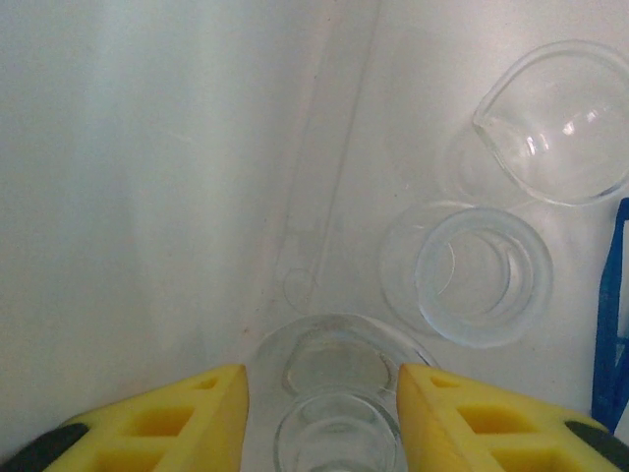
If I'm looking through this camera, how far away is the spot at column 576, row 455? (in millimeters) Depth: 54 millimeters.
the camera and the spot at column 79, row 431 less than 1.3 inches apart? nope
